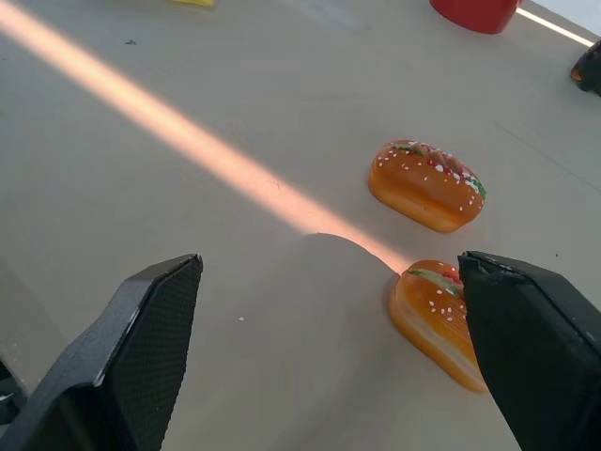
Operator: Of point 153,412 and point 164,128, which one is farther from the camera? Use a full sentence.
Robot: Of point 164,128 and point 153,412, the more distant from the viewpoint is point 164,128.
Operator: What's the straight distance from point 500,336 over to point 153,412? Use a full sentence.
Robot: Measured point to point, point 500,336 and point 153,412 are 7.1cm apart.
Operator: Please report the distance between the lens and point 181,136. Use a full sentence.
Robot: Point 181,136 appears at a camera distance of 24.7cm.
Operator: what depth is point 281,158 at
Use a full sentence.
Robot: In this image, the depth of point 281,158 is roughly 25.7cm.
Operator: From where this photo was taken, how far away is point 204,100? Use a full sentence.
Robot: Point 204,100 has a depth from the camera of 27.5cm.
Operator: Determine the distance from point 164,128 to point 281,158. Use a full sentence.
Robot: The distance of point 164,128 from point 281,158 is about 8.1cm.
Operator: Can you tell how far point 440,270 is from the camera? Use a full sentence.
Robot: Along the camera's viewing axis, point 440,270 is 19.2cm out.
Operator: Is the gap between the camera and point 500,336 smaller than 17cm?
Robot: Yes.
